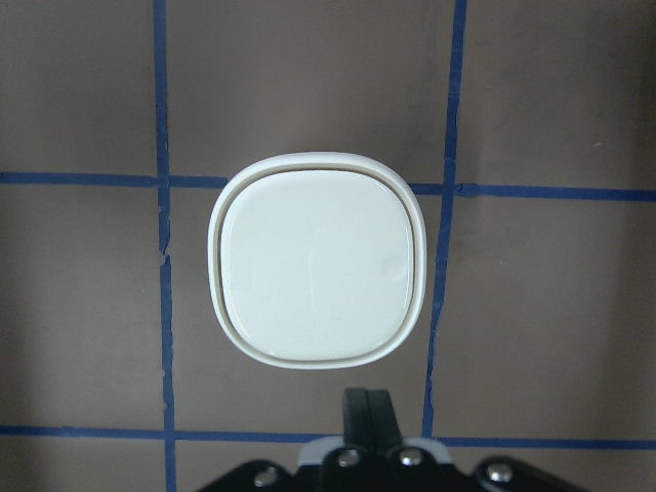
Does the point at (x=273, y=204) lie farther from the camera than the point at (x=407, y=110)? No.
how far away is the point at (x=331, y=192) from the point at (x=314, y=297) Around 2.6in.
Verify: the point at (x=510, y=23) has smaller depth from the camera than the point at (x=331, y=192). No.
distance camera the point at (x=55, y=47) Around 15.1in.
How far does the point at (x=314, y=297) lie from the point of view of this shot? Around 11.4in.
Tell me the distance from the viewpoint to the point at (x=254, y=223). Around 11.1in.
